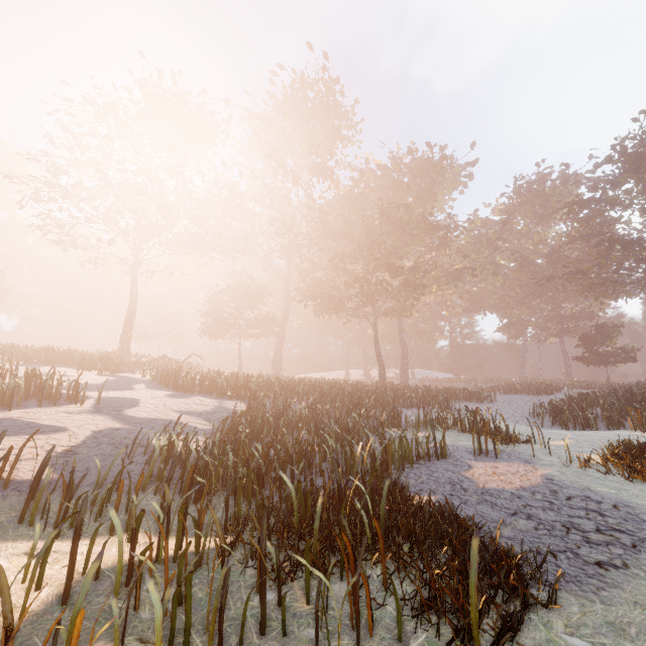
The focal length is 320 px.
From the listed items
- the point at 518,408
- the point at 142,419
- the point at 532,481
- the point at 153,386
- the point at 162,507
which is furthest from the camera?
the point at 518,408

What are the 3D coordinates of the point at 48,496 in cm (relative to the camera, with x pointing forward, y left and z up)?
(493, 419, -264)

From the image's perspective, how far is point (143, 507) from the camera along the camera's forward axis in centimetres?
618

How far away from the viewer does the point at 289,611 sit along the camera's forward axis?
12.2ft

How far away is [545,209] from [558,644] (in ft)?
206

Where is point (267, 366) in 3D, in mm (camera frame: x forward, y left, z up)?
(62469, 10639, -8492)

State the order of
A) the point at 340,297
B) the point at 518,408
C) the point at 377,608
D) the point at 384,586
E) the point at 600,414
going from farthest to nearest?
1. the point at 340,297
2. the point at 518,408
3. the point at 600,414
4. the point at 384,586
5. the point at 377,608

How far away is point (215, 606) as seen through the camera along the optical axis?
3154 millimetres

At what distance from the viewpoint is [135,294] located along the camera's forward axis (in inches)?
1172

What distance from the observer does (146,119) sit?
2778cm

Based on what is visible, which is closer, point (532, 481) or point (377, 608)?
point (377, 608)

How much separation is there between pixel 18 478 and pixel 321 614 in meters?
6.26

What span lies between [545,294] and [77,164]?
61.4 meters

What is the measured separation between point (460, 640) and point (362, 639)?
959 millimetres

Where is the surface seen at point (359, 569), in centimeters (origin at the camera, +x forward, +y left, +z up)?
(321, -37, -245)

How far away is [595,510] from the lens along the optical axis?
589 cm

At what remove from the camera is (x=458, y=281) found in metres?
37.6

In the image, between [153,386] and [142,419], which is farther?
[153,386]

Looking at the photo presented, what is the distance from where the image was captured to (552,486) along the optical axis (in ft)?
23.7

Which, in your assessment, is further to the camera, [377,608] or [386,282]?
[386,282]

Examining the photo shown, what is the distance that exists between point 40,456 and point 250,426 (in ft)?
19.1

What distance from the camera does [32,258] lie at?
63.0 metres

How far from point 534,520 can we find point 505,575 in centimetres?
225
